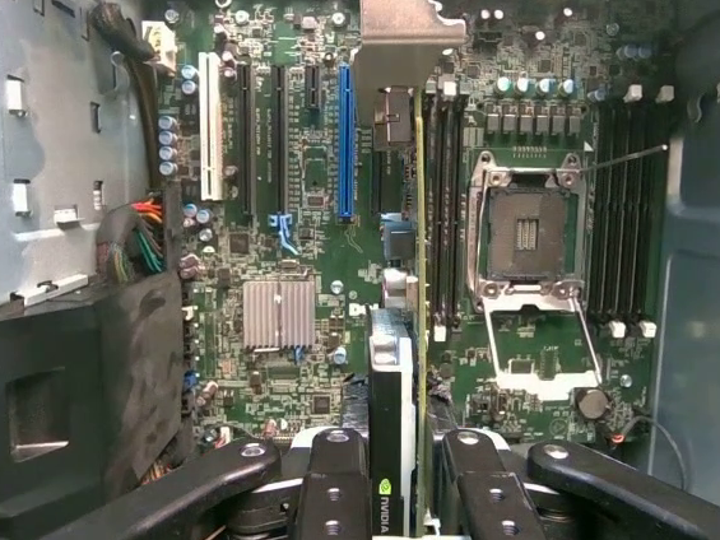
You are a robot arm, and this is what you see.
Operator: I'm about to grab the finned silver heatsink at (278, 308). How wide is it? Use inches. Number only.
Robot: 1.7
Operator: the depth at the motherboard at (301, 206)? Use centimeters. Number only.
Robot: 31.5
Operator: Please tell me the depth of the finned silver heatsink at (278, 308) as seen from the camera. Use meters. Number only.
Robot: 0.317
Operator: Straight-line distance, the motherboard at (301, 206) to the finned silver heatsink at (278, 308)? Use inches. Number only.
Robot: 2.6
